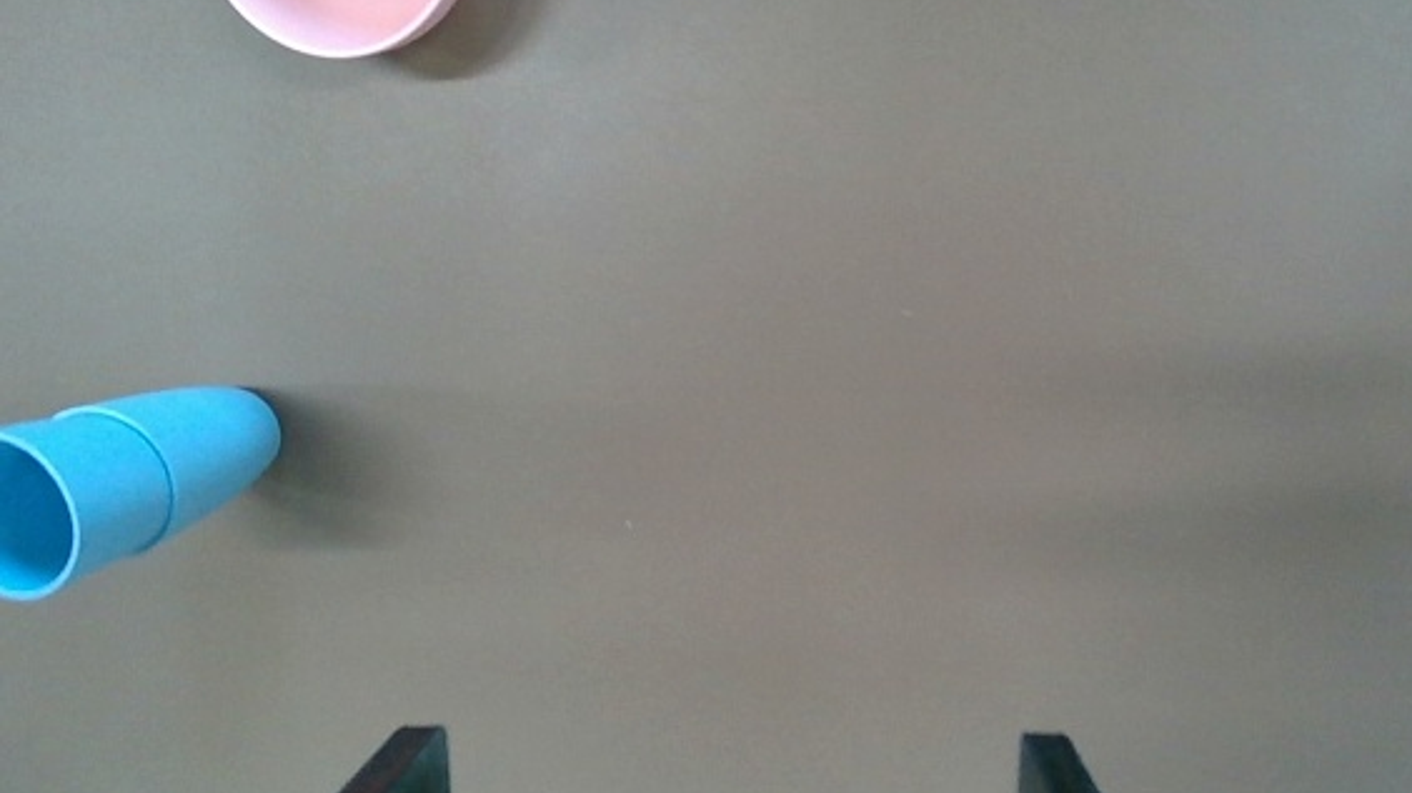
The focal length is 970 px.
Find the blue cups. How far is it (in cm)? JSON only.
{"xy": [126, 489], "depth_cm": 44.9}
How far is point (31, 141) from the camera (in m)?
0.549
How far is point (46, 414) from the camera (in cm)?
58.9
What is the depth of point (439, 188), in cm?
53.4
